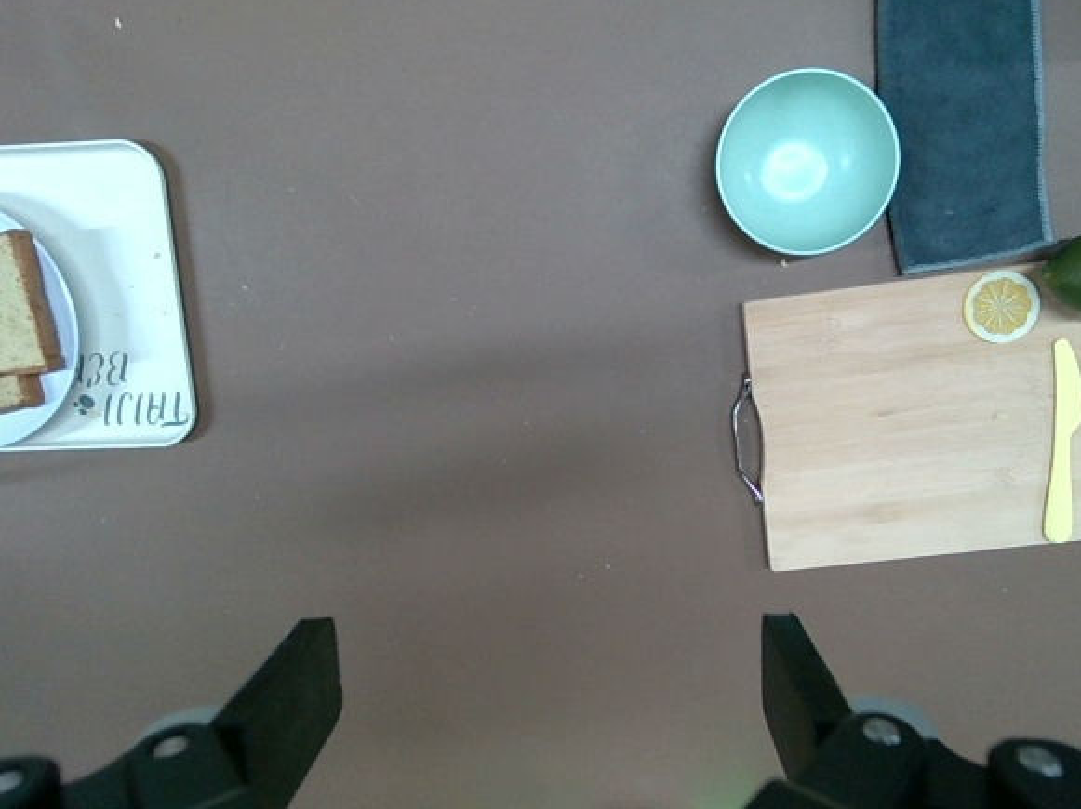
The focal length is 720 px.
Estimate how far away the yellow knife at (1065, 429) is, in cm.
60.7
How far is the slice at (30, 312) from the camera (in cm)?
61.0
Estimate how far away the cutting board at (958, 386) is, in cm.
61.3
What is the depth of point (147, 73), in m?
0.589
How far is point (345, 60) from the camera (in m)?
0.578
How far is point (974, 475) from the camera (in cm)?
59.7
